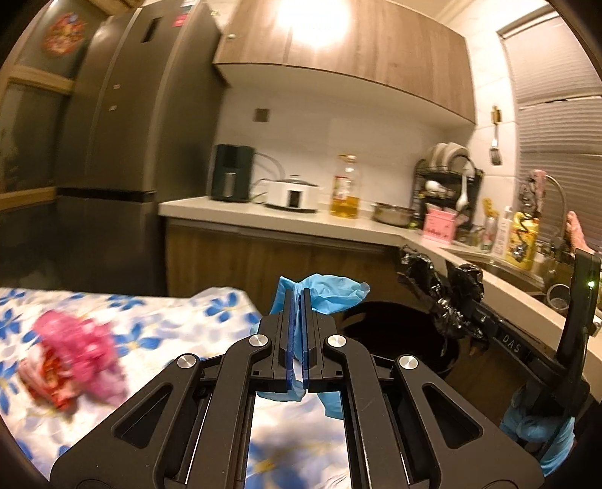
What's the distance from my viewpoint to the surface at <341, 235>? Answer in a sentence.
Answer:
The surface at <341, 235> sits 0.860 m from the camera.
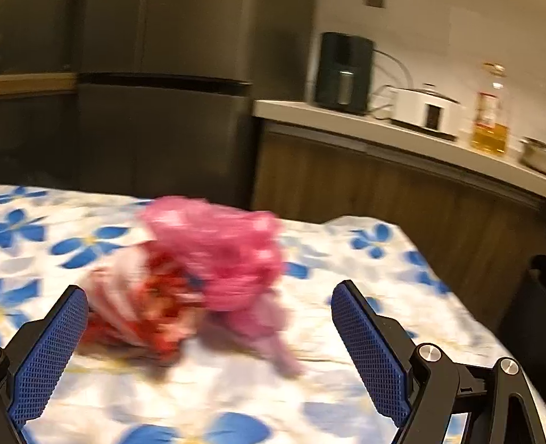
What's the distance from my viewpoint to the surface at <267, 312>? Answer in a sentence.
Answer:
The surface at <267, 312> sits 0.229 m from the camera.
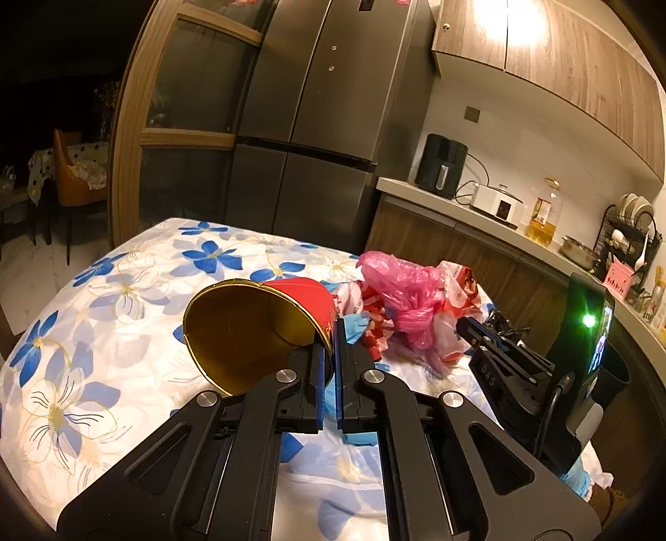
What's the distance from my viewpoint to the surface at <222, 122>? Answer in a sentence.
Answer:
The surface at <222, 122> sits 1.066 m from the camera.
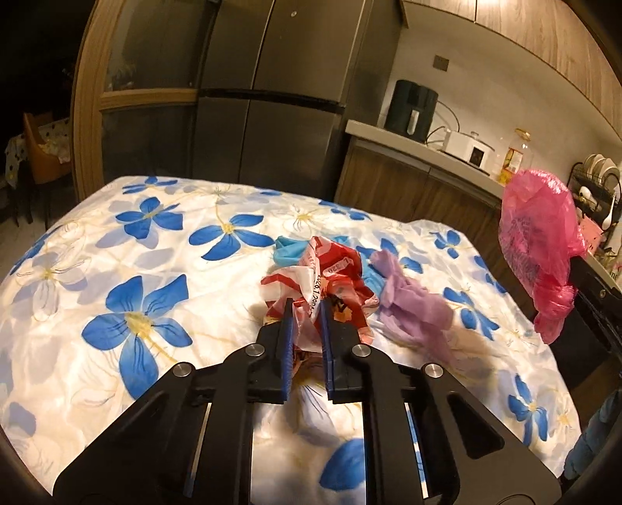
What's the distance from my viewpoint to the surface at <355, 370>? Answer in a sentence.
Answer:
The surface at <355, 370> sits 0.072 m from the camera.
